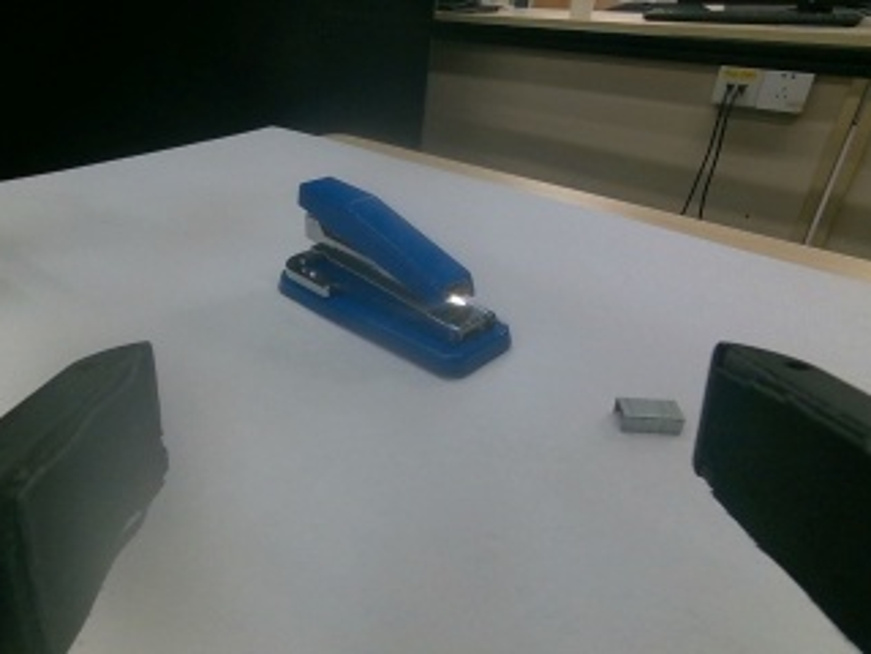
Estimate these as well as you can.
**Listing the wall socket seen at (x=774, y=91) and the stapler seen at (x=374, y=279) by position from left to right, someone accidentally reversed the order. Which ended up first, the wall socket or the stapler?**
the wall socket

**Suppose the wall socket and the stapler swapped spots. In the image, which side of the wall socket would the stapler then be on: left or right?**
right

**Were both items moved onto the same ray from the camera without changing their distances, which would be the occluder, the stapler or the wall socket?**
the stapler

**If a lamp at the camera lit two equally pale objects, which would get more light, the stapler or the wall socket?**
the stapler

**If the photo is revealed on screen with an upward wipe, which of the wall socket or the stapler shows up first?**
the stapler

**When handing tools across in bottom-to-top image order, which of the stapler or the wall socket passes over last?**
the wall socket

